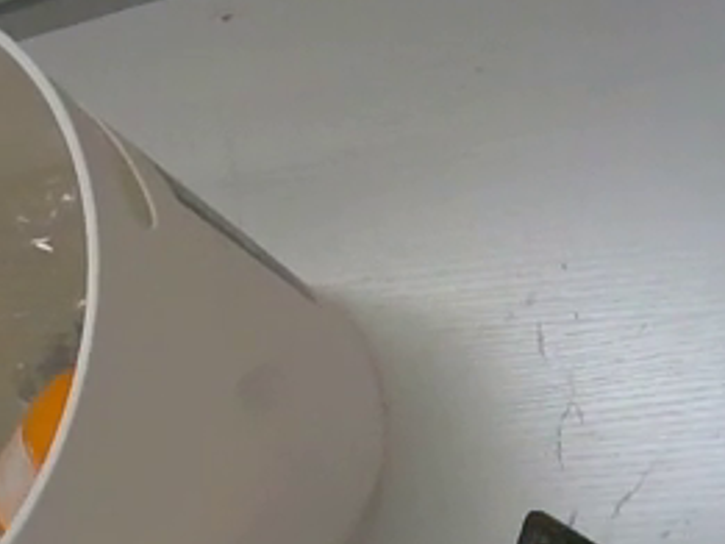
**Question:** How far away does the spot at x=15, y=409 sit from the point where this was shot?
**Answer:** About 45.0 cm.

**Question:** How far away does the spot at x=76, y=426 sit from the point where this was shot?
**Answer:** About 25.4 cm.

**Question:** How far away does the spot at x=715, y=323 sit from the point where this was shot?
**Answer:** About 44.4 cm.

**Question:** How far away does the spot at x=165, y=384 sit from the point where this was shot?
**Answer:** About 29.0 cm.

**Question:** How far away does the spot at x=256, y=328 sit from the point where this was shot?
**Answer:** About 35.3 cm.

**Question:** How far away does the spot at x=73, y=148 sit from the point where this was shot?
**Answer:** About 27.2 cm.

